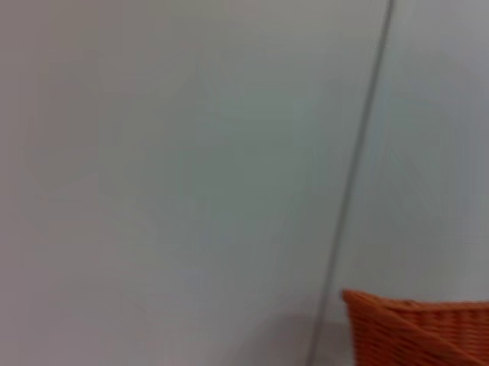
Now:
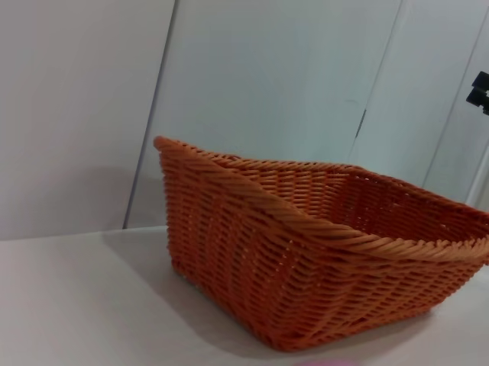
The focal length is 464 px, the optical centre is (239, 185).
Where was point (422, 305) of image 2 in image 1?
out of view
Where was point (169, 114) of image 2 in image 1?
[345, 264]
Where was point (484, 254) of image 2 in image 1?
out of view
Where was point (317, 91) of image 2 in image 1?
[479, 226]
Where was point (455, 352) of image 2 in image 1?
out of view
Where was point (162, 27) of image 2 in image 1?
[339, 196]
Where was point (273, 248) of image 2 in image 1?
out of view
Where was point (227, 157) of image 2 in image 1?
[403, 303]
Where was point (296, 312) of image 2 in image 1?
out of view
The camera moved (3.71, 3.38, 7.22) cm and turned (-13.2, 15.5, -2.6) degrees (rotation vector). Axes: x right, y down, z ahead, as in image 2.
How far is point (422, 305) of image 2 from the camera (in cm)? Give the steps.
Match in image 1: out of view, so can't triangulate
Estimated depth: about 41.2 cm
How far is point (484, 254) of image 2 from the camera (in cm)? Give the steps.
Match in image 1: out of view, so can't triangulate
Estimated depth: about 34.9 cm
